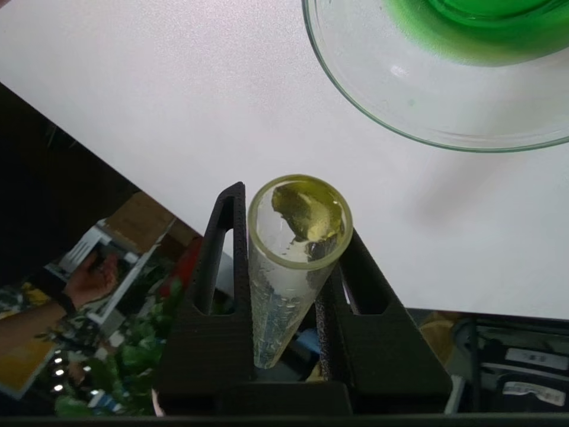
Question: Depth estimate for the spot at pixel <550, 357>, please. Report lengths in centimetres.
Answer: 29.6cm.

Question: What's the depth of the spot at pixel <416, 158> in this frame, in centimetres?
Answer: 20.1cm.

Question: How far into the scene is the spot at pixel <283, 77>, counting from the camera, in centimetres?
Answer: 19.8cm.

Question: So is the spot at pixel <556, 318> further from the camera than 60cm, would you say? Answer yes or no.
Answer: No.

